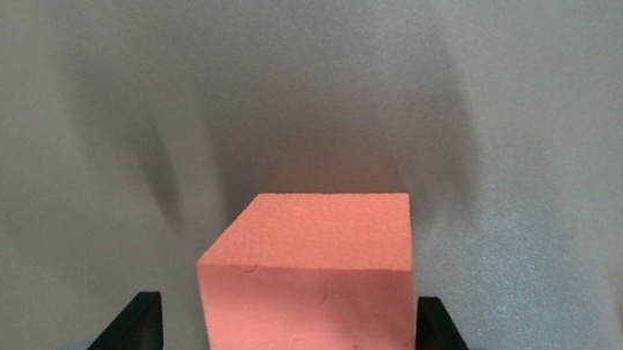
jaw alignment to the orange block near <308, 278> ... 0.8 cm right; 3.2 cm up
